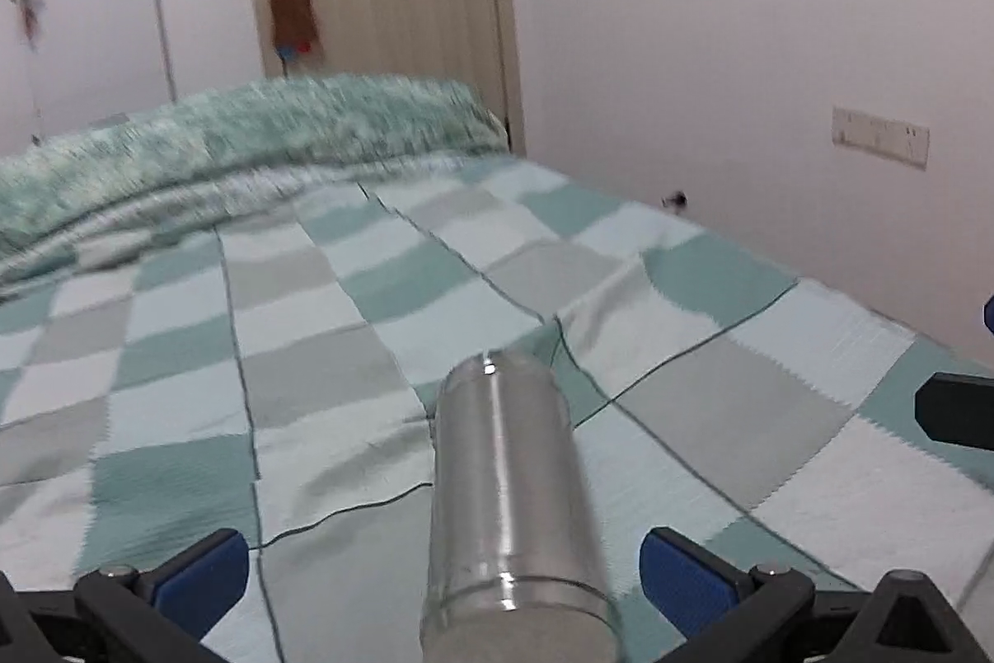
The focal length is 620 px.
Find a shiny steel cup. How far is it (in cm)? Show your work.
Location: (507, 507)
Edge pixels: (430, 537), (594, 516)
Span in the image = √((594 − 430)² + (537 − 516)²) = 165 px
Physical span ≈ 5.6 cm
Distance = focal length × physical span / span in the image = 620 × 5.6 / 165 = 21.0 cm
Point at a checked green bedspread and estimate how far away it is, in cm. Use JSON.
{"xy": [160, 374], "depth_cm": 41.9}
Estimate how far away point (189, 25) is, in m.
1.561
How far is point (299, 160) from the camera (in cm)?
78.0
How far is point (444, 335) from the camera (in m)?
0.419
